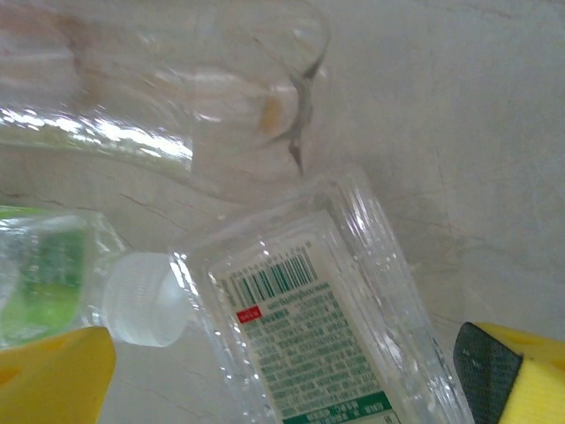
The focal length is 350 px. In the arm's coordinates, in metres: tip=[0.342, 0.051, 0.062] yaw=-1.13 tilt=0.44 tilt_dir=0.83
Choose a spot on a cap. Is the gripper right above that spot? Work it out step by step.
Cap: at (146, 306)
Where the gripper would land: (283, 344)
Error right in the image ≈ -0.048 m
Error up in the image ≈ 0.004 m
Image right, in the arm's axes = (cos(yaw), sin(yaw)) = (cos(-1.13), sin(-1.13)) = (0.427, -0.904)
Image up, in the arm's axes = (-sin(yaw), cos(yaw)) = (0.904, 0.427)
Move = error right × image right + error up × image up = -0.048 × (0.427, -0.904) + 0.004 × (0.904, 0.427) = (-0.017, 0.045) m
Target = tip + move = (0.342, 0.051) + (-0.017, 0.045) = (0.325, 0.096) m
Length of the move = √((-0.017)² + 0.045²) = 0.048 m
Lined up (within 0.02 m)? 0.048 ≥ 0.02, so no
